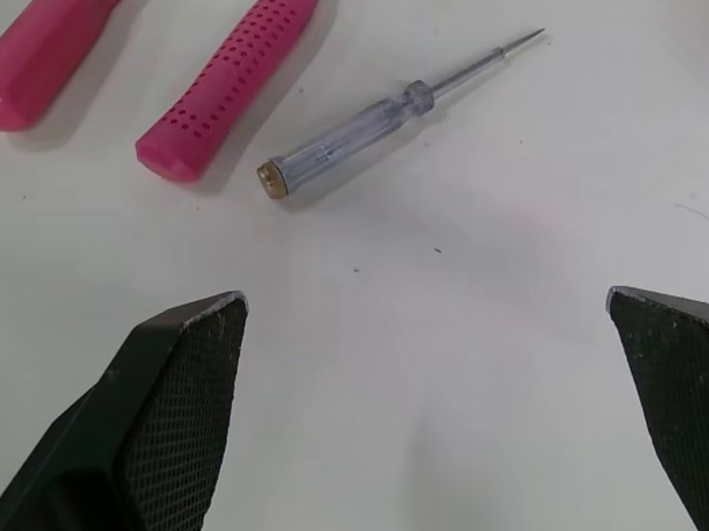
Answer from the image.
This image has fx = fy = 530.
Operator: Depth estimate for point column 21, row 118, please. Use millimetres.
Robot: 191
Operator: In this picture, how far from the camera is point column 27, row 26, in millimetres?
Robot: 198
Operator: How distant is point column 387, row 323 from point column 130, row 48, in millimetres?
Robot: 151
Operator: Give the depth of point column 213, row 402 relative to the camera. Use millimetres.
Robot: 84
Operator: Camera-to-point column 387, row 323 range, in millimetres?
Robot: 161
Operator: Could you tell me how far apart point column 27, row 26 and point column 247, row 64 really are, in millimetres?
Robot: 82
